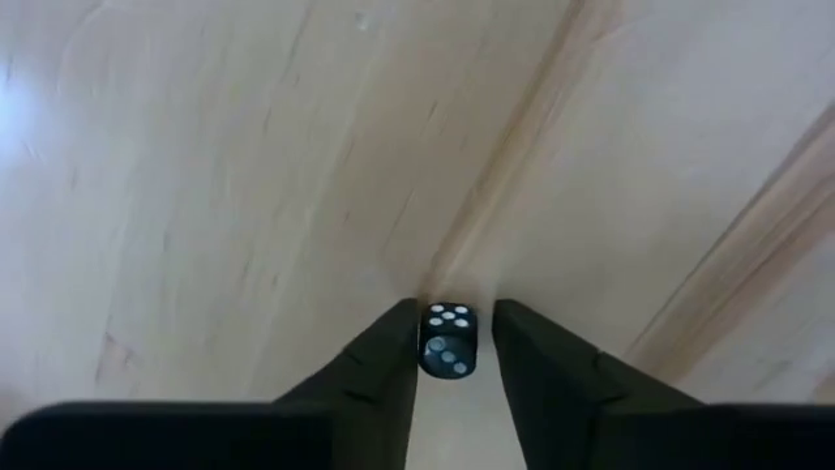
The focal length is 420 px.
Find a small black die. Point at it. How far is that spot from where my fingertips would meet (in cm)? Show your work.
Where the fingertips would meet: pixel (460, 313), depth ~ 11.0 cm
Small black die: pixel (448, 341), depth ~ 10.0 cm
Ahead = object depth - fingertip depth = 10.0 - 11.0 = -1.0 cm
Right of the fingertips ~ -0.4 cm
Down from the fingertips ~ 0.5 cm
Straight-line distance = sqrt(ahead**2 + right**2 + down**2) = sqrt((-1.0)**2 + (-0.4)**2 + 0.5**2) = 1.2 cm
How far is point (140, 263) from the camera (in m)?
0.114
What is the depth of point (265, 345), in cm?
11.9
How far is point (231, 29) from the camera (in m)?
0.090
